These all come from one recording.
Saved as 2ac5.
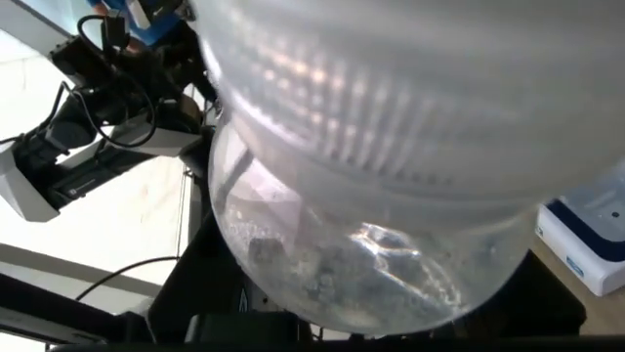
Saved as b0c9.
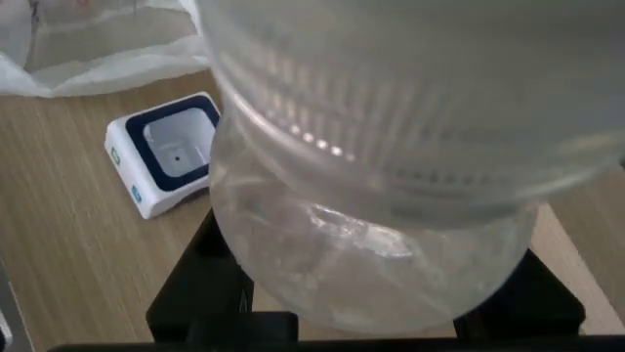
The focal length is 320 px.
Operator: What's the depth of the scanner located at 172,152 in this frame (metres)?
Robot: About 0.320 metres
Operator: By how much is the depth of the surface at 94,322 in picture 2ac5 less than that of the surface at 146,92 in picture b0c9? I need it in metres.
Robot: 0.087 metres
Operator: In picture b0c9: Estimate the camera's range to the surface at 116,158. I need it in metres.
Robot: About 0.326 metres
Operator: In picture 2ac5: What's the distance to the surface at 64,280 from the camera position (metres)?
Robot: About 1.325 metres
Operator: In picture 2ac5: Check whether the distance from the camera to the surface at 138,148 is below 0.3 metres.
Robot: No
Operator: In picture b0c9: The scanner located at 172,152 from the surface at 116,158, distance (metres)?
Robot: About 0.061 metres
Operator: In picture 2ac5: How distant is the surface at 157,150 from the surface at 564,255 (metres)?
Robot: About 0.528 metres
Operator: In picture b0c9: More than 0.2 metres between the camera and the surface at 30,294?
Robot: Yes
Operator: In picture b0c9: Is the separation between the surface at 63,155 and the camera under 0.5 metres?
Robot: Yes
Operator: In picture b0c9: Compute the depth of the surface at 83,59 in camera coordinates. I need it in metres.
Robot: About 0.362 metres
